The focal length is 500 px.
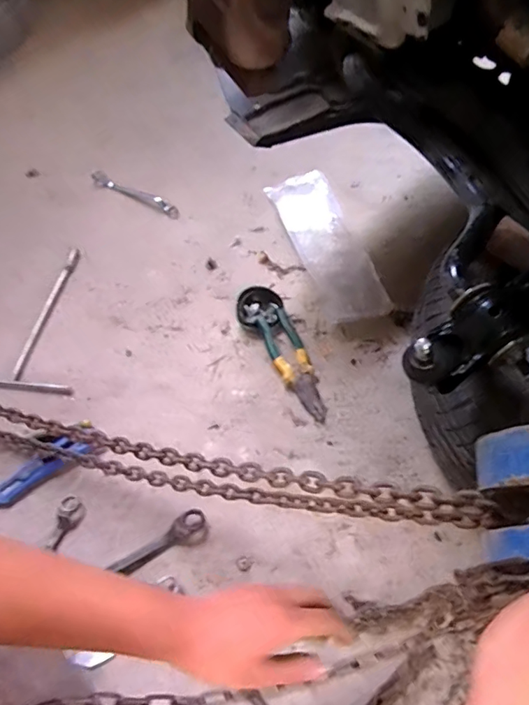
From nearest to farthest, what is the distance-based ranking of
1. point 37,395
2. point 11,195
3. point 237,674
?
point 237,674, point 37,395, point 11,195

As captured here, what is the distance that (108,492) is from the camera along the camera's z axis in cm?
68.7

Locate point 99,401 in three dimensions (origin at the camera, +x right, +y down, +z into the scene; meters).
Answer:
(-0.246, 0.078, 0.777)

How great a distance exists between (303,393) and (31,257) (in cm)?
64.9

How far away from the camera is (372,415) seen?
28.37 inches

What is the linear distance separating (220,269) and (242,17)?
57.7 cm

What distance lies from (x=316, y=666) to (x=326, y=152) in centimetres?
103.7

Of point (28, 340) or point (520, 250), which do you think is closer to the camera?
point (520, 250)

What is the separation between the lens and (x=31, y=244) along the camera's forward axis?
1.046m

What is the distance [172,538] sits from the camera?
63.4 cm

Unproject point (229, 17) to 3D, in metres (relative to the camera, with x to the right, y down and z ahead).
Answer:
(-0.022, -0.228, 0.355)

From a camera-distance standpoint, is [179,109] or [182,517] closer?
[182,517]

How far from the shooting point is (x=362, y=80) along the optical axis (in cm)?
64.3

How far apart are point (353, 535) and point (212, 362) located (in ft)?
1.141

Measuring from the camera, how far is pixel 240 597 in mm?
395

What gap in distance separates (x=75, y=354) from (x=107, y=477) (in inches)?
9.20

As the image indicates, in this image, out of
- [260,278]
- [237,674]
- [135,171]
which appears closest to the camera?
[237,674]

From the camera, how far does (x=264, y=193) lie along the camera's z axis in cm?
105.2

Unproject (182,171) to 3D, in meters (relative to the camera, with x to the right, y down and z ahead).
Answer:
(-0.189, -0.430, 1.238)

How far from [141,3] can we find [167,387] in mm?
1461

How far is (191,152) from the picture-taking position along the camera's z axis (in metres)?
1.239

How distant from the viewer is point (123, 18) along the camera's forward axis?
1589 mm

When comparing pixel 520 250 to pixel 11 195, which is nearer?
pixel 520 250
